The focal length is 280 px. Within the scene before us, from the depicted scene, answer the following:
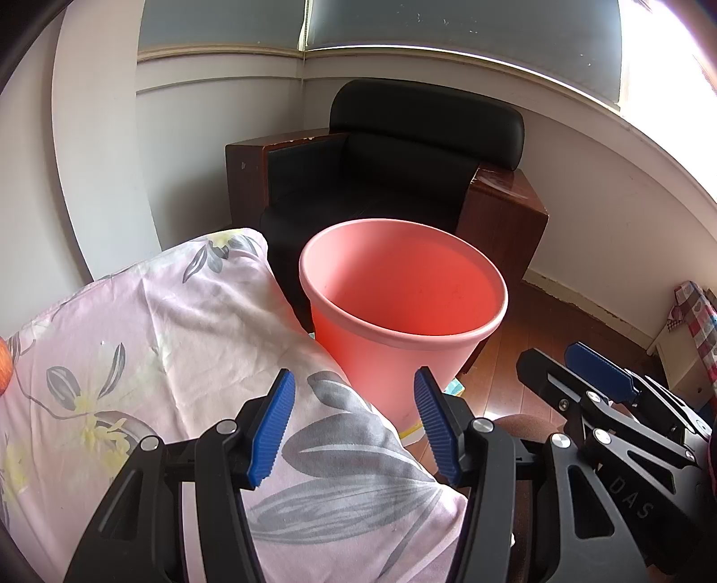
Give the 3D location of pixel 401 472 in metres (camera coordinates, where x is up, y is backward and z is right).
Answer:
(-0.107, -0.151, 0.028)

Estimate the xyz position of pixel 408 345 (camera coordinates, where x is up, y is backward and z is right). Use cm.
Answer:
(-3.0, -19.8, 3.8)

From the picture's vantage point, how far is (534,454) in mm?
63

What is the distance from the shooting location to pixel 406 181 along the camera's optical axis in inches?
37.05

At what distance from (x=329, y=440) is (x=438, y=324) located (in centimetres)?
27.4

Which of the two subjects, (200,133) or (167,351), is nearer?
(167,351)

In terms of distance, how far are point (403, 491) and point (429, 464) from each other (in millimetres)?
557

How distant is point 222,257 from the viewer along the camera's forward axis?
0.316m

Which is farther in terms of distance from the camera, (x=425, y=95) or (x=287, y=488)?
(x=425, y=95)

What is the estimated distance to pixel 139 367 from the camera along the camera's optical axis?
19.2 centimetres

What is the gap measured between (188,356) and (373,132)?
1.068 m

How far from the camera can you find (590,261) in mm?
959

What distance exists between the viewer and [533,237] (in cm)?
46.2

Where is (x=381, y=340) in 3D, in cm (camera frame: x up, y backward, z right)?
(-2.6, -20.1, 1.8)

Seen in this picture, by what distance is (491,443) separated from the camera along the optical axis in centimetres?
6.4

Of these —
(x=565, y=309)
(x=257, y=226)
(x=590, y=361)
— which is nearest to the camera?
(x=590, y=361)

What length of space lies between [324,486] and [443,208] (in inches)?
35.77

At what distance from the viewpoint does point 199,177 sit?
97.2 cm

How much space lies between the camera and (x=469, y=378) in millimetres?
778

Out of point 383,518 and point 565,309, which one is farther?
point 565,309

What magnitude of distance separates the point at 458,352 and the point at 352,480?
131mm

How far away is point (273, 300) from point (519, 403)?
0.801 m

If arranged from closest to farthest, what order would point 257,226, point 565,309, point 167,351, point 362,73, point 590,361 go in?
1. point 590,361
2. point 167,351
3. point 257,226
4. point 362,73
5. point 565,309
